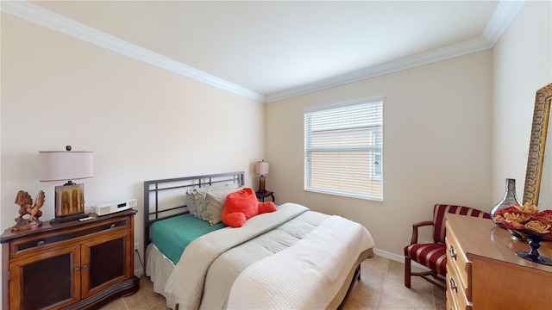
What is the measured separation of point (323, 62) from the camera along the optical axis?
2.56 meters

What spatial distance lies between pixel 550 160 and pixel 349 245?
4.58 ft

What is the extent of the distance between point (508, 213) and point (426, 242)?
1776mm

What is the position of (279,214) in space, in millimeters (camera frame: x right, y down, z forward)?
(36, 718, 2320)

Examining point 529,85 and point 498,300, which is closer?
point 498,300

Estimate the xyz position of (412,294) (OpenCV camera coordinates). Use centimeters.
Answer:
(138, 141, 195)

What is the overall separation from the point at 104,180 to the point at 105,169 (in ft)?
0.39

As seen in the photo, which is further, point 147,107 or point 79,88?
point 147,107

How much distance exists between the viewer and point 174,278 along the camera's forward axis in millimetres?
1605

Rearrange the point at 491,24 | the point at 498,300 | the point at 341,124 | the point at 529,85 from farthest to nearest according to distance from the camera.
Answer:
the point at 341,124, the point at 491,24, the point at 529,85, the point at 498,300

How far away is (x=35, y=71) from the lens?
1699mm

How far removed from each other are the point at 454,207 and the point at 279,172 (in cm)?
255

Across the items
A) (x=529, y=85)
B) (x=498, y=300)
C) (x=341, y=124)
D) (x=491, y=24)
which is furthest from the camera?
(x=341, y=124)

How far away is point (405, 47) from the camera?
7.25ft

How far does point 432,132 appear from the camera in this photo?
2.35m

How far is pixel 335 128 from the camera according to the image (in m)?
3.17

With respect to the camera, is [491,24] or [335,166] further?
[335,166]

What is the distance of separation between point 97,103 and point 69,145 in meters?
0.49

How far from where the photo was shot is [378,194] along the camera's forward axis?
2.76 metres

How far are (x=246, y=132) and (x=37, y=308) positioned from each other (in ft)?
9.82

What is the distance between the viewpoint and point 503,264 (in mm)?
835

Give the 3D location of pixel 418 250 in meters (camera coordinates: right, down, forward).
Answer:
(1.46, 0.97, 1.98)

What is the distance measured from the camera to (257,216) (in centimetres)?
230
